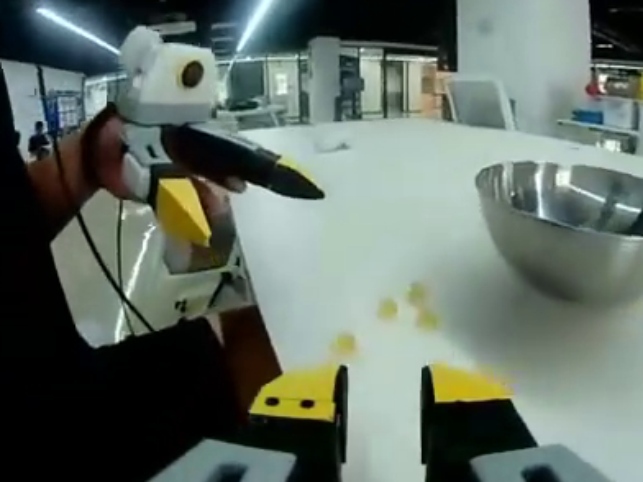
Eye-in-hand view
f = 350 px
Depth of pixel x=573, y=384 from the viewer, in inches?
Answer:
Somewhere near 5.9 in.
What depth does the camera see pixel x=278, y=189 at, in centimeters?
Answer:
The depth is 27.5 cm.
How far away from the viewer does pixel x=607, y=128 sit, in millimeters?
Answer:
1763 mm from the camera.
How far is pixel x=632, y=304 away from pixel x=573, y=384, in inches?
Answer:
Best guess: 4.6 in.
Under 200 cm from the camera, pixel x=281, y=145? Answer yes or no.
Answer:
Yes
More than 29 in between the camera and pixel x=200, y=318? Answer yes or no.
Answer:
No
